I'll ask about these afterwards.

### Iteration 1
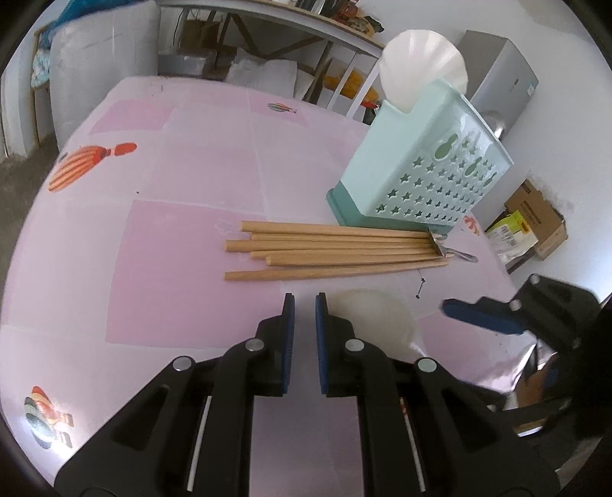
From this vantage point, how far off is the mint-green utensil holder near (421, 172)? 16.2 centimetres
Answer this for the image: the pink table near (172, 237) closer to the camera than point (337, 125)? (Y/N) Y
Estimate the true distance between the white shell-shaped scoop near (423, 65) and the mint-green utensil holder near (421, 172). 8.4 centimetres
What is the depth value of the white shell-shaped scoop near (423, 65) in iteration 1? 11.0 centimetres
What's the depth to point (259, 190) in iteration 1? 18.6 centimetres

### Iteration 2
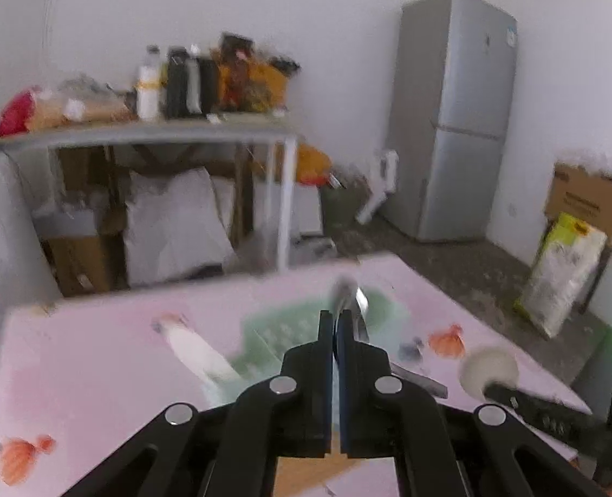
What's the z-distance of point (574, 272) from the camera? 107.1 centimetres
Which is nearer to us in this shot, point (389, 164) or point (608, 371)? Point (608, 371)
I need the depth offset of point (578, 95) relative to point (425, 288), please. 65.1 centimetres
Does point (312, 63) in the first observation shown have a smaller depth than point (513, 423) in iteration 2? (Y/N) N

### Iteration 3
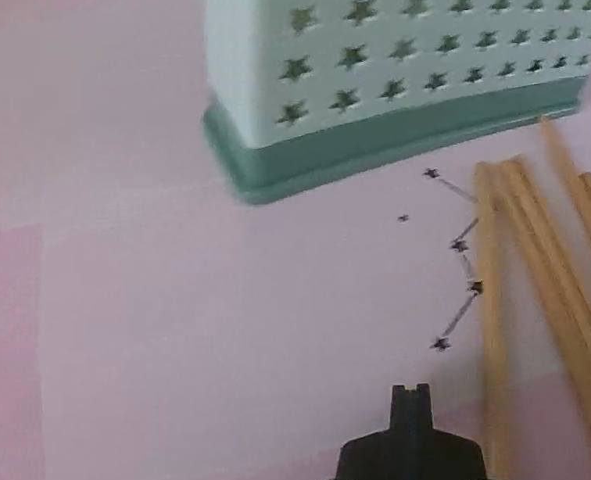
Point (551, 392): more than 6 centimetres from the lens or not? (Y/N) Y
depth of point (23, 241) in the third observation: 15.5 centimetres
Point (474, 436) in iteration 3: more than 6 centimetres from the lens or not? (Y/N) Y

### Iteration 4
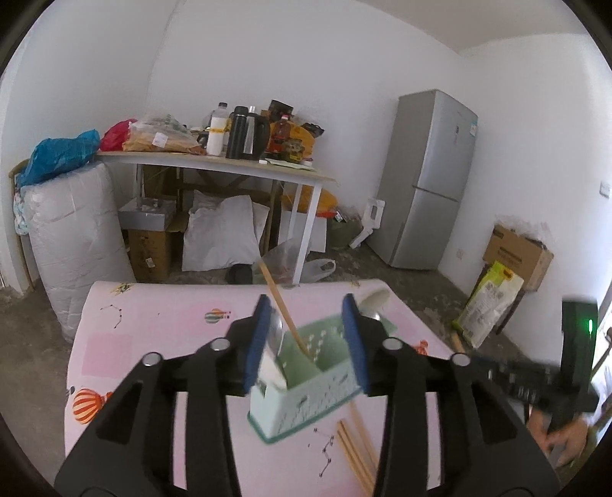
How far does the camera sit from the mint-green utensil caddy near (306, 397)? 19.6 centimetres
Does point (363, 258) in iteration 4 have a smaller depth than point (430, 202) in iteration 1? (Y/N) N

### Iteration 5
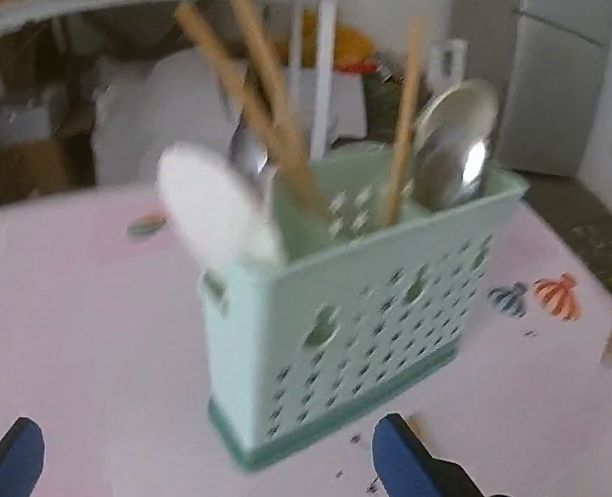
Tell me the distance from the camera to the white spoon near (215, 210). 13.7 centimetres
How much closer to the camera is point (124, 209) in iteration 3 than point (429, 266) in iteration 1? 5.6 centimetres
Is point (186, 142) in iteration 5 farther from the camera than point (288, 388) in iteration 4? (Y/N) Y
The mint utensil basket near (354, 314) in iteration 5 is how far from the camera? 18.3 centimetres
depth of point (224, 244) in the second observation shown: 158.9 centimetres
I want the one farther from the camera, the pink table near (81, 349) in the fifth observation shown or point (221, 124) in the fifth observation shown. Point (221, 124) in the fifth observation shown
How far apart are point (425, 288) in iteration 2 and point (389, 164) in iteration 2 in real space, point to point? 174.6 centimetres
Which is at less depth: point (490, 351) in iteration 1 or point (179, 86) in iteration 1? Point (490, 351) in iteration 1
